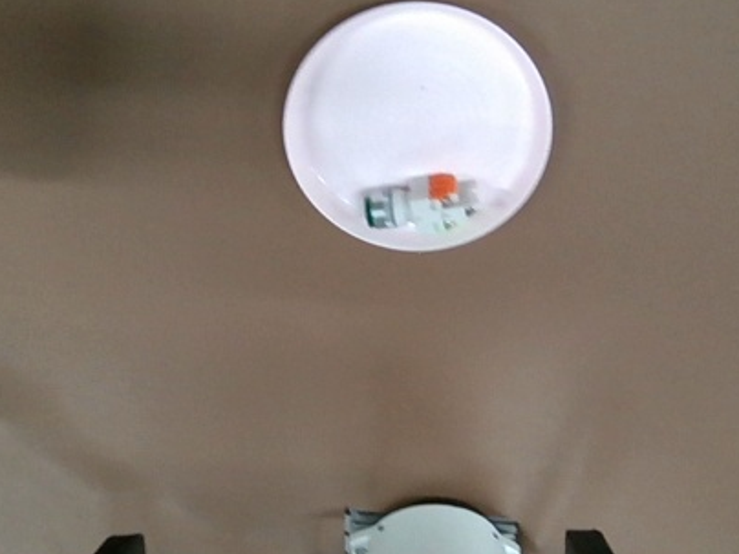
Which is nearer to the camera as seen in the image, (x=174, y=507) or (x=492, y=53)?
(x=492, y=53)

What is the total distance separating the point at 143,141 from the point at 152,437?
0.323 m

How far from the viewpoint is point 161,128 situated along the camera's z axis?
519 millimetres

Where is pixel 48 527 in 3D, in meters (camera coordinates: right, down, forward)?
(-0.363, 0.284, 0.811)

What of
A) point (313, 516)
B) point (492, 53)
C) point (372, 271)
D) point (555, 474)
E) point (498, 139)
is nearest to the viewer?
point (492, 53)

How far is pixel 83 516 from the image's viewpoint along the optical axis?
0.796m

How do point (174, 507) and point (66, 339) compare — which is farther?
point (174, 507)

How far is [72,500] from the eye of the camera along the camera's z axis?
0.779 metres

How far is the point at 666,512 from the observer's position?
737 mm

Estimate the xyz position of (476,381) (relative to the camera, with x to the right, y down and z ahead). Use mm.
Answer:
(98, 95, 642)

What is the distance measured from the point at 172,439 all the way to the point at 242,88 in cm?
37.8

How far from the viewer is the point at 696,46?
459 mm

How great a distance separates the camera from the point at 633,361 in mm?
618

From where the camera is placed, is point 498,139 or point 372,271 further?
point 372,271

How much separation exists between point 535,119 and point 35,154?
0.367 m

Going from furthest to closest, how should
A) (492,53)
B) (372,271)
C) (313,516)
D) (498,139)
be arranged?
(313,516) → (372,271) → (498,139) → (492,53)

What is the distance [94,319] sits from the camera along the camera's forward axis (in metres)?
0.626

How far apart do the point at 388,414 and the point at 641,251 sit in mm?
276

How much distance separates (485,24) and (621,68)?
0.329 feet

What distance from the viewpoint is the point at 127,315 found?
0.621 m

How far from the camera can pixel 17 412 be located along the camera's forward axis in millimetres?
701

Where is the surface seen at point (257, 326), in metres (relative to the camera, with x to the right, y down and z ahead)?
(-0.097, 0.043, 0.619)

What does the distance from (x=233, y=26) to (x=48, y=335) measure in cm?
33.7
